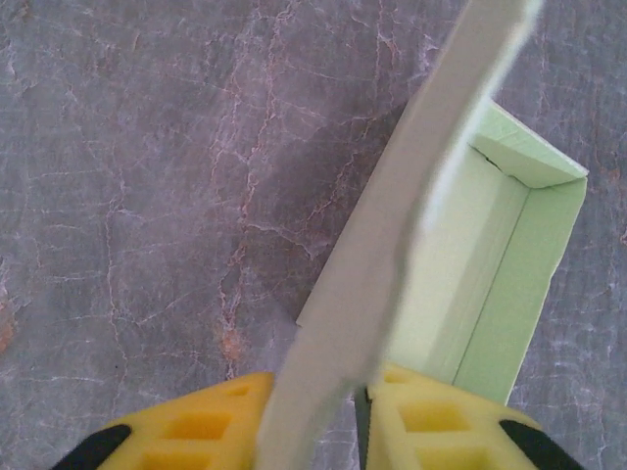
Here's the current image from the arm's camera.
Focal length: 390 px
The estimated depth of the surface at (586, 117) from the camera is two hundred seventy millimetres.
Behind the surface at (220, 426), at a greater camera distance, sits the surface at (536, 119), by one hundred ninety millimetres.
The photo places the surface at (441, 273) at a depth of two hundred twenty-eight millimetres.
In camera coordinates, the surface at (261, 404) has a depth of seventy-two millimetres.
